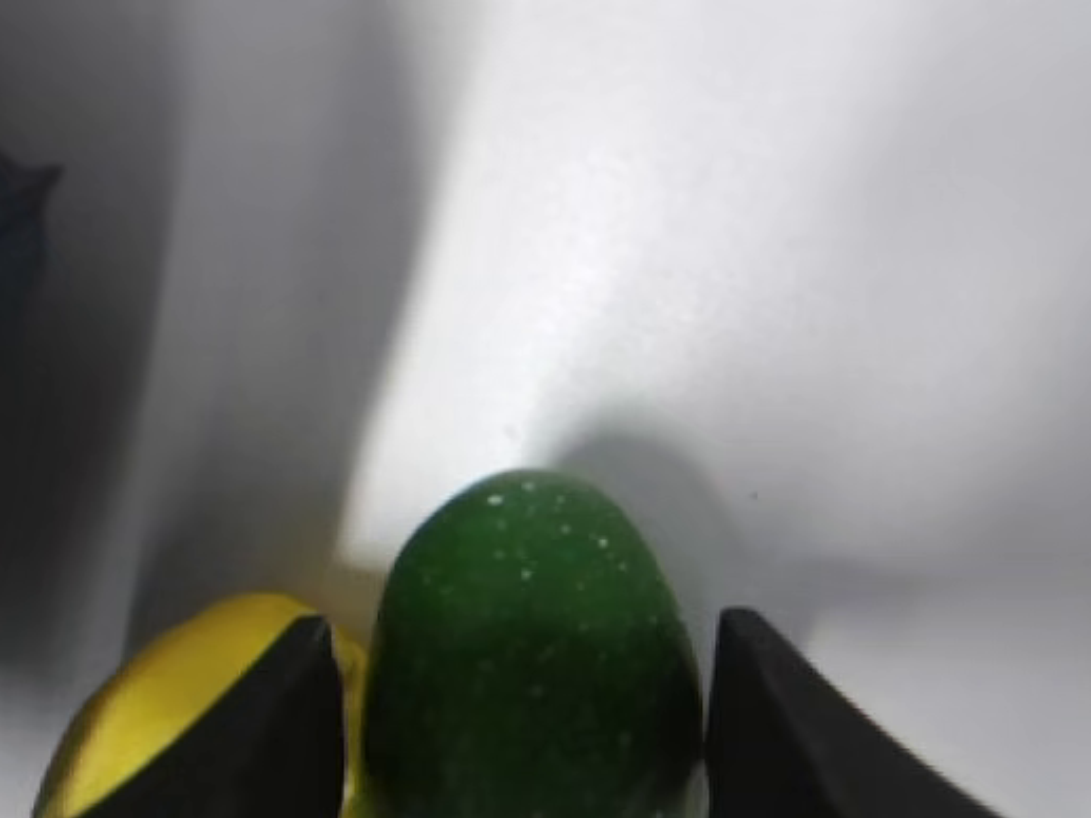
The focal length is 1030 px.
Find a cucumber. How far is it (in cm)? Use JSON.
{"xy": [532, 717], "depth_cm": 11.1}
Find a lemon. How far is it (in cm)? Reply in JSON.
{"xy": [167, 686], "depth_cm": 13.9}
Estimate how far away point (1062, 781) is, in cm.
13.3
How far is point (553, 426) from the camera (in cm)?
14.6
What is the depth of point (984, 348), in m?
0.124
